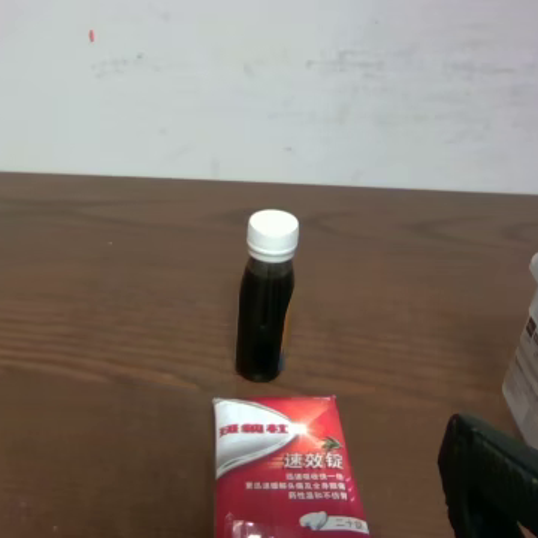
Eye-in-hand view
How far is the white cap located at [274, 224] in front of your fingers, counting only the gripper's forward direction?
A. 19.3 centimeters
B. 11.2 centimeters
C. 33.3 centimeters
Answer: A
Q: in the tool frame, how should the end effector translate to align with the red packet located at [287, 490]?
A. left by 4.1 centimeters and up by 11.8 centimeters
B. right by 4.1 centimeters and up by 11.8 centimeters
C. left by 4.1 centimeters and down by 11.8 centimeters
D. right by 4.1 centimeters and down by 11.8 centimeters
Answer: D
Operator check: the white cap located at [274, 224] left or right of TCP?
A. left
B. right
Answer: B
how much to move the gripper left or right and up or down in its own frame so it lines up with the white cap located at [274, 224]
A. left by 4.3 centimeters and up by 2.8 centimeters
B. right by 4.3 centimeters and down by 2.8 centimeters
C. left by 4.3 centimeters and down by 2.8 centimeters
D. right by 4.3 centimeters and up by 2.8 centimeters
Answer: B
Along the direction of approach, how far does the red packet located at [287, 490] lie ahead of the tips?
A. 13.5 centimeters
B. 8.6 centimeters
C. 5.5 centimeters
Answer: B
